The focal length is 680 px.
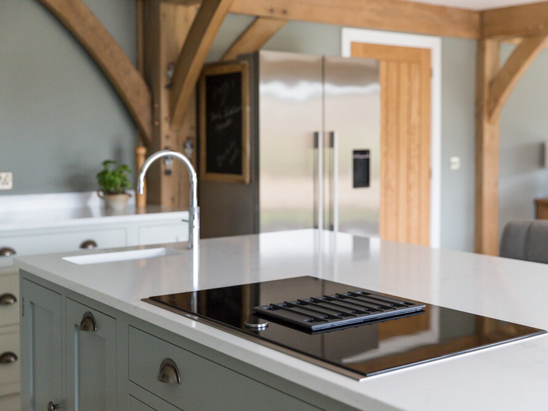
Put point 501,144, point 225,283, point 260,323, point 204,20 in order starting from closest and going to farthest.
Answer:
1. point 260,323
2. point 225,283
3. point 204,20
4. point 501,144

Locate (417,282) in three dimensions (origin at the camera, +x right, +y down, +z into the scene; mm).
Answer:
(393, 212, 1863)

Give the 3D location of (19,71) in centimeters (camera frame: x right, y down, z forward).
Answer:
(-144, -76, 386)

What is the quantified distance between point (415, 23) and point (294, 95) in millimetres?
1836

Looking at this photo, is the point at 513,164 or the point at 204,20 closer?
the point at 204,20

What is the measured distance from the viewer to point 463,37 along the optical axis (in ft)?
18.6

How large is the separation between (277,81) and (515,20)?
2534 mm

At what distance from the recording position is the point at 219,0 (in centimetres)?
371

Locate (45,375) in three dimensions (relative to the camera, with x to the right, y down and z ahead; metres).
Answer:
(-0.74, 0.55, 2.22)

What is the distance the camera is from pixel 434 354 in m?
1.18

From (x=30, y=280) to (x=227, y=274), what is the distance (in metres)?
0.73

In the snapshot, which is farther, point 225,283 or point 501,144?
point 501,144

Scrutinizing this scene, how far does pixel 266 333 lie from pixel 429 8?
4.56 meters

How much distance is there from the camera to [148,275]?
1978 mm

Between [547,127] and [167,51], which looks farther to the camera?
[547,127]

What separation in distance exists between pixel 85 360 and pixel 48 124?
7.71 feet

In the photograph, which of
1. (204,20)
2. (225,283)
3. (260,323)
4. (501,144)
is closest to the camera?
(260,323)

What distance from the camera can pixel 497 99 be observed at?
18.8ft

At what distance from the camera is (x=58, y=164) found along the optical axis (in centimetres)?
404

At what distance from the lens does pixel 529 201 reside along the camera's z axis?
21.2 feet

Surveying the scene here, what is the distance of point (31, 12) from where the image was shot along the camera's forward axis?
12.6 ft

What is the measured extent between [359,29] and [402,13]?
16.1 inches

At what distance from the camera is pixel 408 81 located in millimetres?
5361
